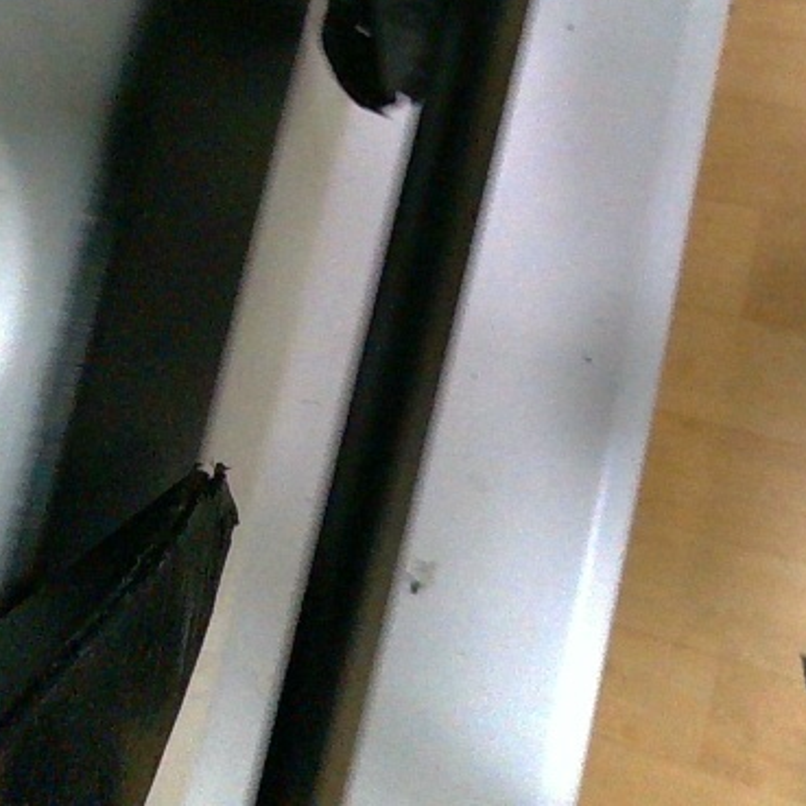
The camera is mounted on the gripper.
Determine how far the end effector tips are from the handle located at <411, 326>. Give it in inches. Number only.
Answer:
1.2
